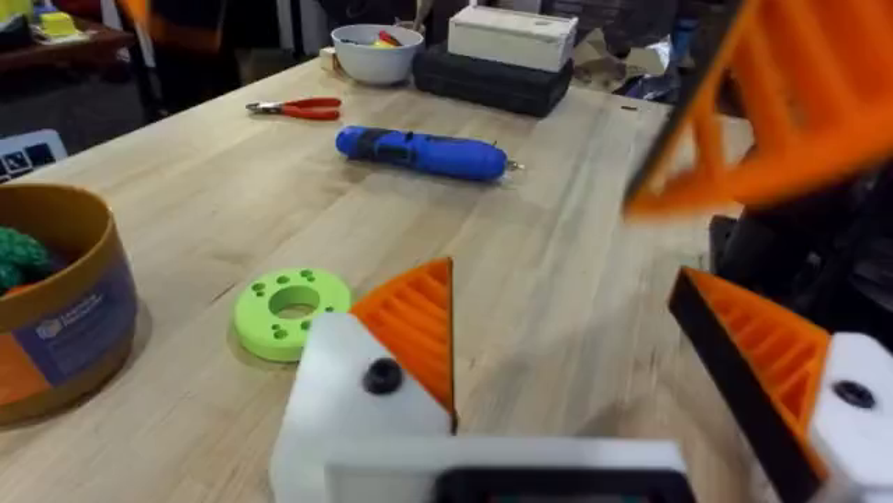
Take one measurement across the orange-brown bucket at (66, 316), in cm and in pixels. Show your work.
True size ≈ 14.3 cm
Edges: (68, 187), (68, 403)
Apparent size = 403 − 187 = 216 px
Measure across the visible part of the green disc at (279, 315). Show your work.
True size ≈ 8.7 cm
Edges: (246, 348), (325, 272)
Apparent size = √((325 − 246)² + (348 − 272)²) = 110 px
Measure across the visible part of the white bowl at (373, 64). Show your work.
True size ≈ 12.4 cm
Edges: (335, 51), (413, 57)
Apparent size = √((413 − 335)² + (57 − 51)²) = 78 px
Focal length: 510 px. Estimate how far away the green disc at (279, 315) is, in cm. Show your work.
Distance from the camera = focal length × true size ÷ apparent size = 510 × 8.7 ÷ 110 = 40.3 cm
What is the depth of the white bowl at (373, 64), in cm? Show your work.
Distance from the camera = focal length × true size ÷ apparent size = 510 × 12.4 ÷ 78 = 81.1 cm
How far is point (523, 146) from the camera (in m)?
0.700
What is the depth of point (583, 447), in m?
0.101
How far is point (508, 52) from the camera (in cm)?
79.2
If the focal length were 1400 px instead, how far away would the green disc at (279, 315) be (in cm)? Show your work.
Distance from the camera = focal length × true size ÷ apparent size = 1400 × 8.7 ÷ 110 = 110.7 cm
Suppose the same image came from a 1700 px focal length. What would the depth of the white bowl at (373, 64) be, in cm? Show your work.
Distance from the camera = focal length × true size ÷ apparent size = 1700 × 12.4 ÷ 78 = 270.3 cm
